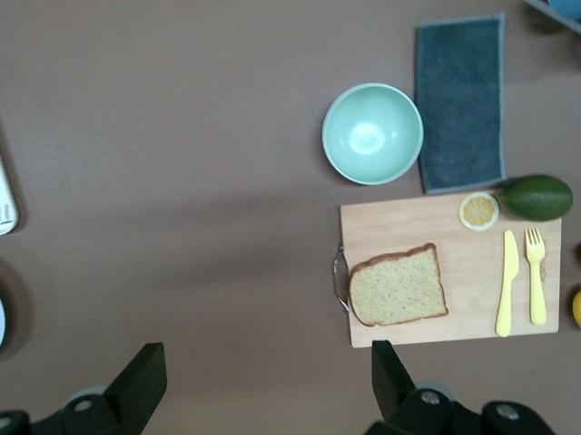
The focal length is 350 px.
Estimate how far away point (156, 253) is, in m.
0.568
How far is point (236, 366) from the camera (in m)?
0.599
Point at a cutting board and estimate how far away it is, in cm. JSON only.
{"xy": [376, 228], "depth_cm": 53.7}
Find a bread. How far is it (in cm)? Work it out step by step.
Pixel: (394, 287)
Edges: (349, 295), (439, 278)
Apparent span = sqrt((439 - 349)**2 + (295 - 278)**2) = 92 px
Physical span ~ 14.3 cm
Distance from the camera = focal length * physical span / apparent span = 350 * 14.3 / 92 = 54.4 cm
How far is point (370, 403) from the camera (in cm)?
60.0
